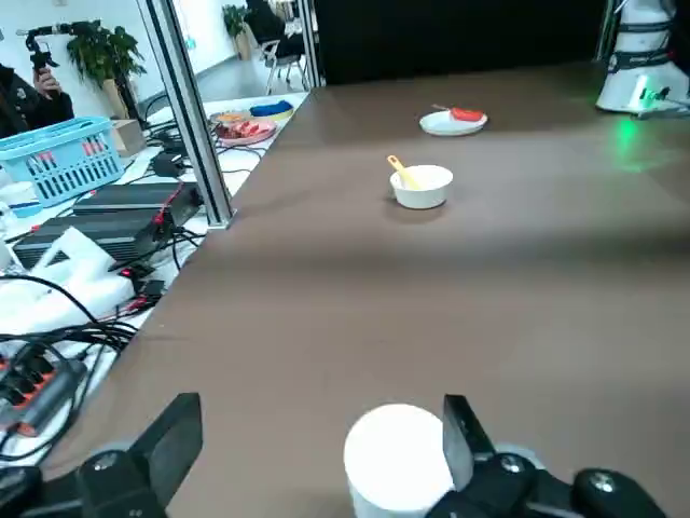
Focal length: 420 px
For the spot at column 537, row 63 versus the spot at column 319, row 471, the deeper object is the spot at column 537, row 63.
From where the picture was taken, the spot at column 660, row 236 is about 25.3 in away.
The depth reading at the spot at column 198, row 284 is 27.3 in.
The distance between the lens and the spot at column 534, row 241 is 26.7 in.
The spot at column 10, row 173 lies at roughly 38.5 in from the camera.
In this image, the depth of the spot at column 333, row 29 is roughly 66.5 in.
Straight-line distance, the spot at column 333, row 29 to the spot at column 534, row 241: 55.5 in.
